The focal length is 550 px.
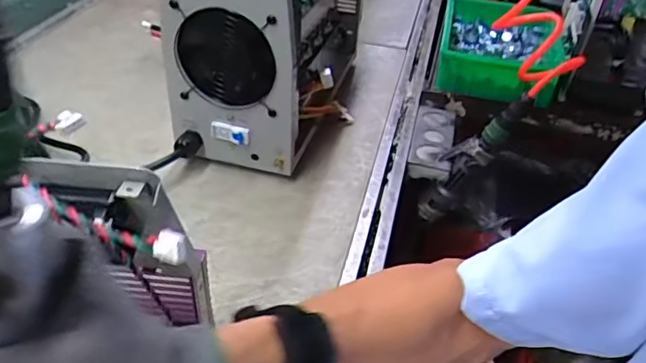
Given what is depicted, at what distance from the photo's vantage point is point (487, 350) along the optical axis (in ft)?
1.287

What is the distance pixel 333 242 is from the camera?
584 millimetres

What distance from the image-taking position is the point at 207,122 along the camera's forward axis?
63.8 centimetres

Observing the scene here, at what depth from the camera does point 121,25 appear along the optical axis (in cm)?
102.4

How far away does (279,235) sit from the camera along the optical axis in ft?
1.940

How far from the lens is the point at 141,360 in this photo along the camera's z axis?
223 mm

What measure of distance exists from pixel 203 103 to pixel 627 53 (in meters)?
0.593

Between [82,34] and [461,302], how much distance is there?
3.060ft

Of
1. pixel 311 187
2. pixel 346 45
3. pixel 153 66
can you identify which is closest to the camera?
pixel 311 187

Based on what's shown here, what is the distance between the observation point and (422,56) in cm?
99.9

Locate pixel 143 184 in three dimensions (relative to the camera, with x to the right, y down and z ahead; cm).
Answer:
(-9.0, 0.1, 27.6)

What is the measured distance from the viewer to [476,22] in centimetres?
98.5

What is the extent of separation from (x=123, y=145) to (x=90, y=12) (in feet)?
1.575

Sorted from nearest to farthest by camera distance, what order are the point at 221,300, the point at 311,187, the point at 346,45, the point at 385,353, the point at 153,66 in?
the point at 385,353 → the point at 221,300 → the point at 311,187 → the point at 153,66 → the point at 346,45

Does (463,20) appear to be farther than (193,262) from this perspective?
Yes

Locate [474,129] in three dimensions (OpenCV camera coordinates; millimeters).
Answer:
(229, -78, 828)

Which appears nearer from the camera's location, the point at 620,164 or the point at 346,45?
the point at 620,164

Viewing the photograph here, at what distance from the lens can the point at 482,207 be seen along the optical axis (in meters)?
1.041

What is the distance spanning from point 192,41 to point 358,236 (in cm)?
27.5

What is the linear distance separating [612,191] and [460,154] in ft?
1.412

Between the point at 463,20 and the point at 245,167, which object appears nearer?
the point at 245,167

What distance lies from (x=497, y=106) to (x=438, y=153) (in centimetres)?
15.2

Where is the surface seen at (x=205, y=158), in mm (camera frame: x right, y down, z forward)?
(-144, -28, 672)
